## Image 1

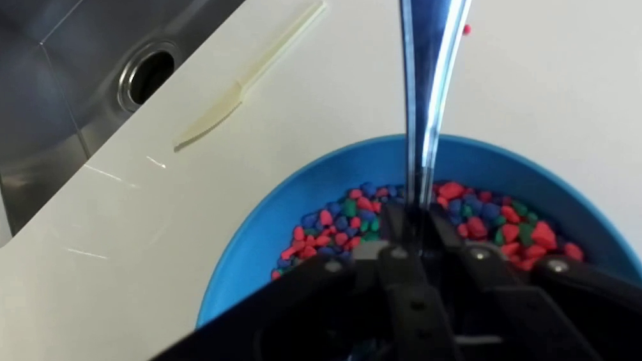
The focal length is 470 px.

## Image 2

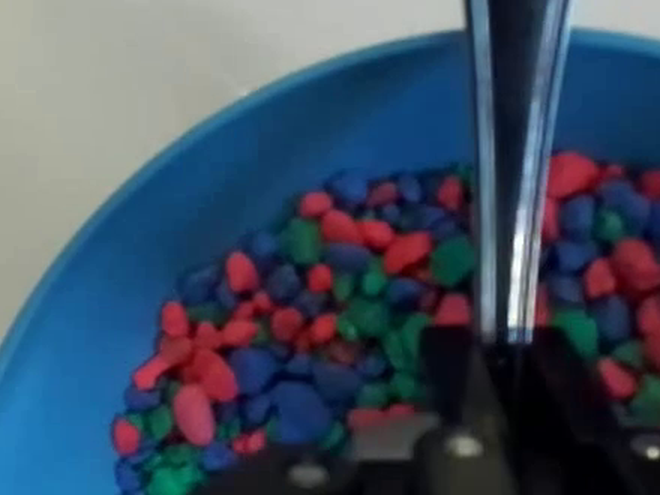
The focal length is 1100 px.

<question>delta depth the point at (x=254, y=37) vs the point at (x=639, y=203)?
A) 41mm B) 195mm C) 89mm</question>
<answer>C</answer>
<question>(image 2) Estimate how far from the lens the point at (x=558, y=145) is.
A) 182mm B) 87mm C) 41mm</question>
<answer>A</answer>
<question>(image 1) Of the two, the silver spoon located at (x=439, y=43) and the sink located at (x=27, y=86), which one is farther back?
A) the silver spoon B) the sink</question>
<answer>B</answer>
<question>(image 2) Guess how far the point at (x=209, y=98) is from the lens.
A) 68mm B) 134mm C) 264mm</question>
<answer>C</answer>
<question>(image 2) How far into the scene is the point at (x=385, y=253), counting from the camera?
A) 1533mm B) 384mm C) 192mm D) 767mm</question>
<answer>C</answer>
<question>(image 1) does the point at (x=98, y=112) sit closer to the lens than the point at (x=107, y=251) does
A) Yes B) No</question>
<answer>B</answer>
